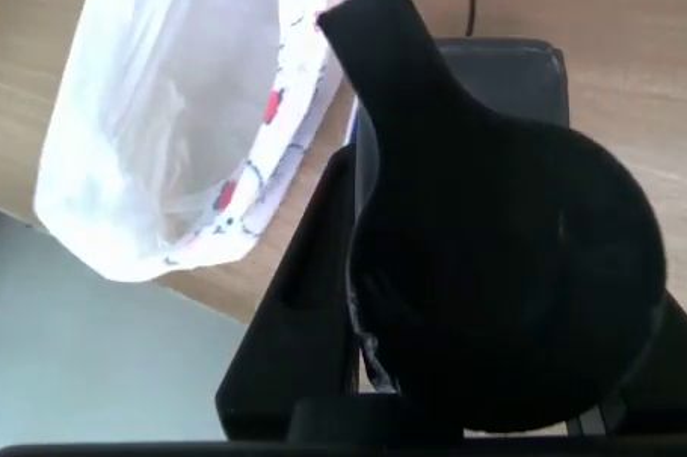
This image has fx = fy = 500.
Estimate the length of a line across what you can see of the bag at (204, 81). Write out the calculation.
Real size ≈ 19.3 cm
Edge pixels: (75, 38), (320, 120)
Size in the image = sqrt((320 - 75)^2 + (120 - 38)^2) = 258 px
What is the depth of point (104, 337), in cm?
139.2
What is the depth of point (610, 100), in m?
0.348
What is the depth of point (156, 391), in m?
1.283
